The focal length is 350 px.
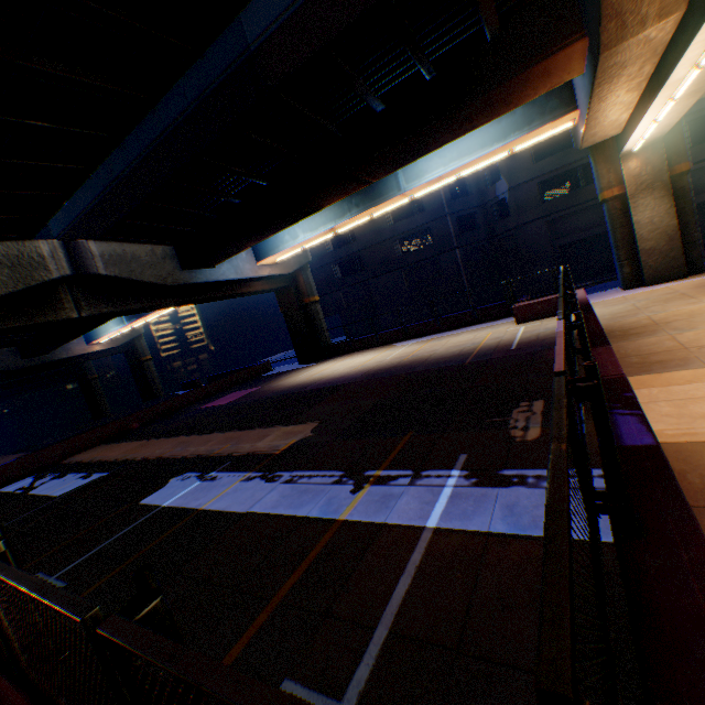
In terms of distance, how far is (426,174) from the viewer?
16.2 m

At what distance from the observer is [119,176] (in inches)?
521

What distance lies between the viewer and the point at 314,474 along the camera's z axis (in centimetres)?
750

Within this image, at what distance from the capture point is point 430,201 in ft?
103

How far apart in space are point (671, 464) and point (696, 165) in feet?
95.4

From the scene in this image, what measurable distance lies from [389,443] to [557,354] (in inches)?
209

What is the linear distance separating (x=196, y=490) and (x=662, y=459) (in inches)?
350

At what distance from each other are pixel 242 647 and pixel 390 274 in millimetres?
33398

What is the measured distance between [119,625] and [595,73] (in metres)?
12.6

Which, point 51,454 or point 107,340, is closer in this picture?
point 51,454

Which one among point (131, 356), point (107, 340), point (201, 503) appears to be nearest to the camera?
point (201, 503)

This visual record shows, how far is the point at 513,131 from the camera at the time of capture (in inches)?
559

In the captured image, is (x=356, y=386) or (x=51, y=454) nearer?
(x=356, y=386)

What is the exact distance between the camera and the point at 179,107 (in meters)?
10.9

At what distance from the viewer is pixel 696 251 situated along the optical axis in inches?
628

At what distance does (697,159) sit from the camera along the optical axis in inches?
893

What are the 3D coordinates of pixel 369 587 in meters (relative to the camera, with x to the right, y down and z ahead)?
(0.20, 2.70, 4.05)

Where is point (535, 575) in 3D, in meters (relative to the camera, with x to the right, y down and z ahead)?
(1.85, 2.25, 3.56)

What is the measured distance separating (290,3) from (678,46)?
28.8 feet

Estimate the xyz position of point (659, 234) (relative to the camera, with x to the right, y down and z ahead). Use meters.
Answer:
(14.01, -5.41, 16.09)

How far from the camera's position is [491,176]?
30438 millimetres

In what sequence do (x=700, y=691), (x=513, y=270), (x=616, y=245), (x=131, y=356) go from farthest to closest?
(x=131, y=356), (x=513, y=270), (x=616, y=245), (x=700, y=691)

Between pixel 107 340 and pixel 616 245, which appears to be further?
pixel 107 340
